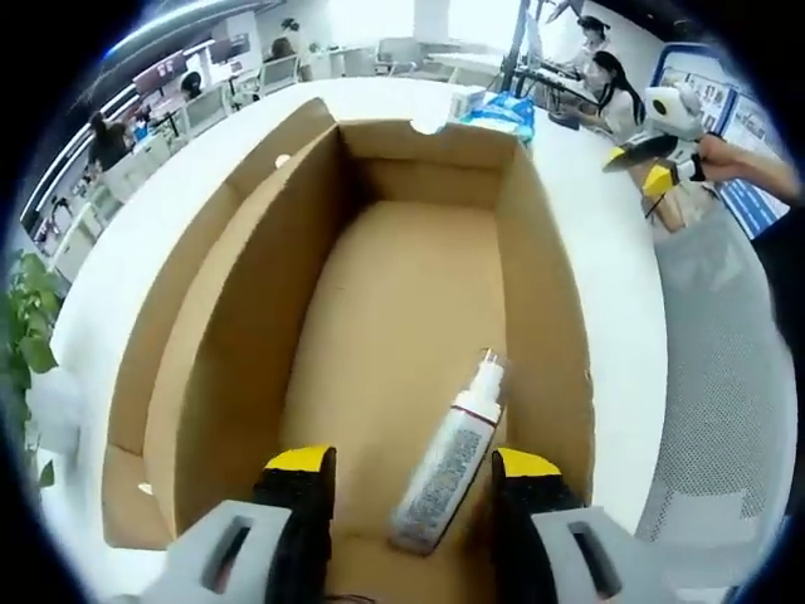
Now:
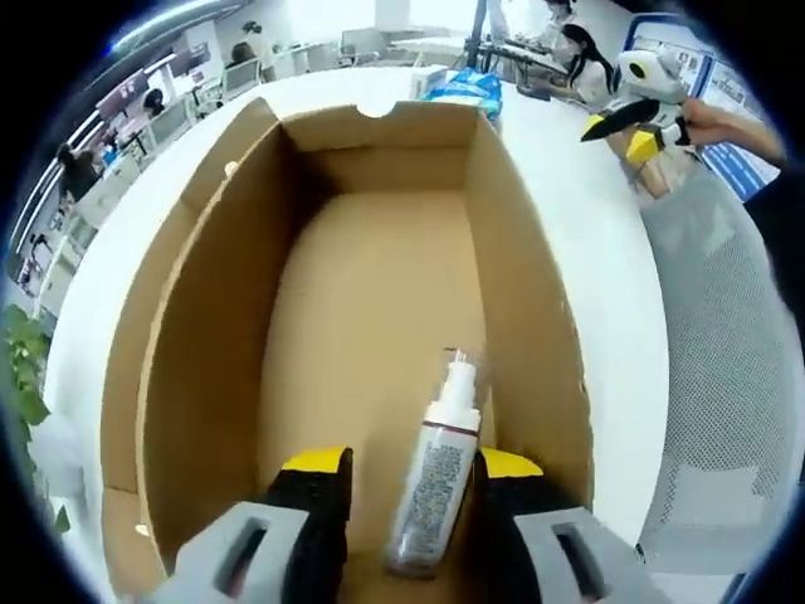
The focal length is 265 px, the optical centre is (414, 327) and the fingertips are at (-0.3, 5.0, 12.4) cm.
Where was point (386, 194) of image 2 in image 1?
[424, 206]
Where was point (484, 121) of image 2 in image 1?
[522, 150]
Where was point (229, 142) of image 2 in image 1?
[282, 136]
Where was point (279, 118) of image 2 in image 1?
[337, 121]
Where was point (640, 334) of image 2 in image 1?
[644, 358]
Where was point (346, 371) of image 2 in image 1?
[378, 363]
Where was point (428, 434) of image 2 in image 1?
[454, 417]
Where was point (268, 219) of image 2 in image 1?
[318, 215]
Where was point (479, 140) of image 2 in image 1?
[516, 167]
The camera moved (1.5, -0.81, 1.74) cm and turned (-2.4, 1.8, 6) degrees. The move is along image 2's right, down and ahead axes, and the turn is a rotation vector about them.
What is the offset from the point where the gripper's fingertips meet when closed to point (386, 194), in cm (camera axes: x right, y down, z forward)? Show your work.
In image 1: (424, 206)
Lens distortion: too large to triangulate
Depth ~ 21.4 cm
Right of the camera ~ -2.4 cm
Down from the camera ~ -11.8 cm
Offset = (right, down, depth) - fingertips = (-2.4, -11.8, 21.4) - (-0.3, 5.0, 12.4) = (-2.1, -16.8, 9.0) cm
Would the fingertips close on that exact spot? no
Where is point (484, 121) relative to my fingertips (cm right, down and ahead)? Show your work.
In image 1: (522, 150)
Lens distortion: too large to triangulate
Depth ~ 13.2 cm
Right of the camera ~ 4.7 cm
Down from the camera ~ -13.7 cm
Offset = (right, down, depth) - fingertips = (4.7, -13.7, 13.2) - (-0.3, 5.0, 12.4) = (5.0, -18.7, 0.8) cm
Would the fingertips close on that exact spot? no
